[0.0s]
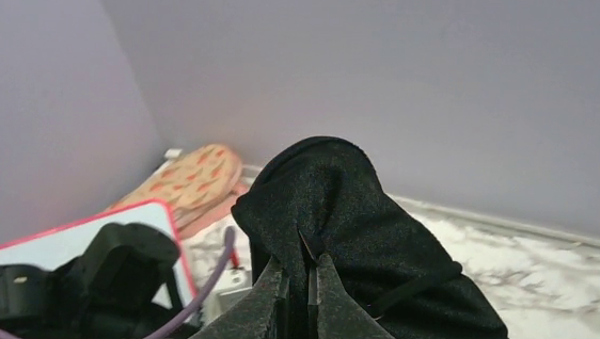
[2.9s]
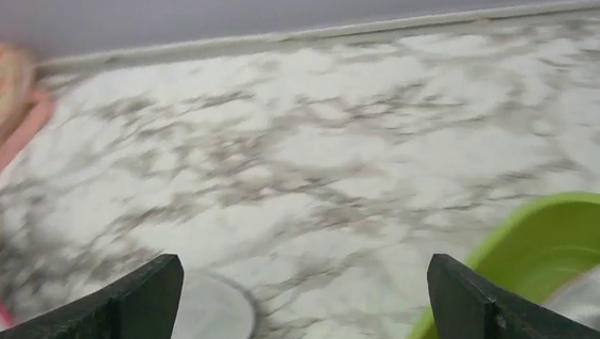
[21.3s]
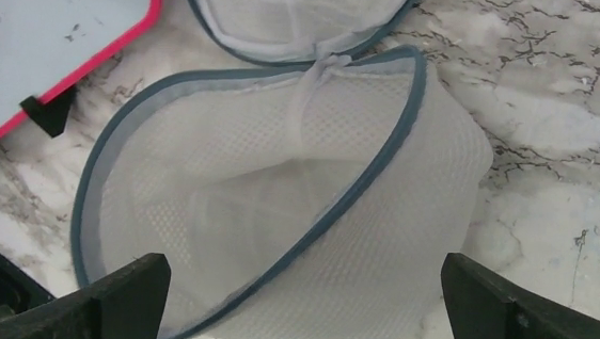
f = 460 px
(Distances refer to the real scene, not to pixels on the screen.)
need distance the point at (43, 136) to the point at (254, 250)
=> 8.7 in
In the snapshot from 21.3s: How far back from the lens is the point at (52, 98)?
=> 13.0 in
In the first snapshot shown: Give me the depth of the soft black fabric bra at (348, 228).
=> 6.1 in
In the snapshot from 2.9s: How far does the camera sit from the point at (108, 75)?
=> 27.7 in
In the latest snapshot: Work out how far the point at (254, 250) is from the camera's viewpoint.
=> 11.2 in
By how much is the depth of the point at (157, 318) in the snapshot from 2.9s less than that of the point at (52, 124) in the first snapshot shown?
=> 29.4 in
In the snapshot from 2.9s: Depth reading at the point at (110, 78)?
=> 27.5 in
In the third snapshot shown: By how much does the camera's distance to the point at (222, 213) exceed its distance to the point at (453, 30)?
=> 2.1 in
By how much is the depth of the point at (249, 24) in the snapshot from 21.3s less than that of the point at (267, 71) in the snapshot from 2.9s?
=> 12.7 in
